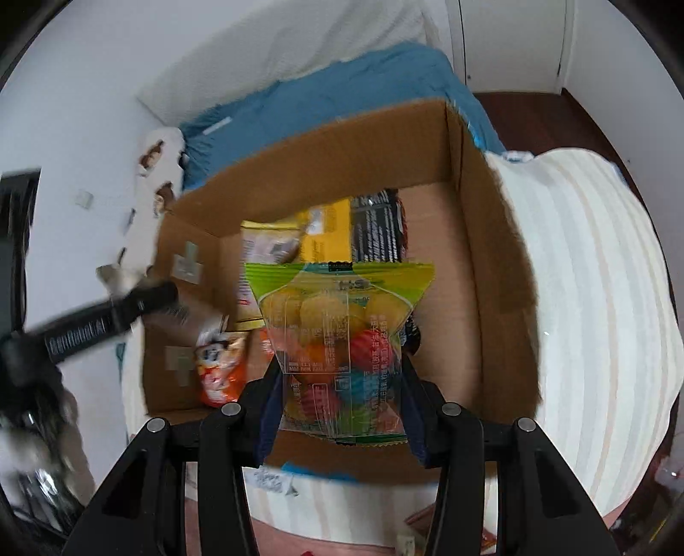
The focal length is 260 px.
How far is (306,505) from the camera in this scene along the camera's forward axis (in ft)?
0.688

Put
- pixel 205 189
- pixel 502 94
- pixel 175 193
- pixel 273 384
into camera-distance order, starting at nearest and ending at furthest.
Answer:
pixel 273 384 → pixel 205 189 → pixel 175 193 → pixel 502 94

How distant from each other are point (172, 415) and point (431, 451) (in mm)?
262

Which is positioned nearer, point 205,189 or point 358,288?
point 358,288

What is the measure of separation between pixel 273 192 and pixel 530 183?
0.259 metres

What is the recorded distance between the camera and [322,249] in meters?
0.213

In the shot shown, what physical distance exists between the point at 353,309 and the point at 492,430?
0.069m

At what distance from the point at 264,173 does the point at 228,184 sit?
0.135ft

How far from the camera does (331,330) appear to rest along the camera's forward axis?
103mm

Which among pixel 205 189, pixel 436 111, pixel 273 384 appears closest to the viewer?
pixel 273 384

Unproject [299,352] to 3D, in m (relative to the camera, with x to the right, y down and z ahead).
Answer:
(-0.017, 0.025, 0.105)

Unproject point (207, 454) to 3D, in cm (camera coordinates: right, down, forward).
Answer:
(-3.5, 4.4, 5.4)

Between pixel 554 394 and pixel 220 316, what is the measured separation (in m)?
0.340

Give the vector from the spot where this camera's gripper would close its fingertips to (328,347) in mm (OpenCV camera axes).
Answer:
(-6, -14, -26)

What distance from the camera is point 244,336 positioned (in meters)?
0.262

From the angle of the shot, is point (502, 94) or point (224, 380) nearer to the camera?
point (224, 380)

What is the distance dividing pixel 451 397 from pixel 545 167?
0.819 ft

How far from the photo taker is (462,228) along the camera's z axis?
21.1 cm

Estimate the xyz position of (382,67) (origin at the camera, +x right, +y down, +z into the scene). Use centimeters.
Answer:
(16.9, -90.7, 77.7)

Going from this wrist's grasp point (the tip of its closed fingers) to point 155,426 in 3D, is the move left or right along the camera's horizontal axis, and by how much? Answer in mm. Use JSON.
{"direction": "left", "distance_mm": 59}

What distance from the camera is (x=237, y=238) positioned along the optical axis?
12.31 inches

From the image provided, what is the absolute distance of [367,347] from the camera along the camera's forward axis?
10.2cm

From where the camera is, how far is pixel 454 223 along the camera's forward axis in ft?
0.706

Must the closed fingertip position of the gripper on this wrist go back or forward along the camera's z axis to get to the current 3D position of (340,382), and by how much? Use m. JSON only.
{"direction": "back", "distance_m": 0.025}

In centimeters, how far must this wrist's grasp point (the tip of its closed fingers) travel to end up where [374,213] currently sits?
12.8

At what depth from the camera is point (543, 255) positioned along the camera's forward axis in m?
0.177

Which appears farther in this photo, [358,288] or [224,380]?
[224,380]
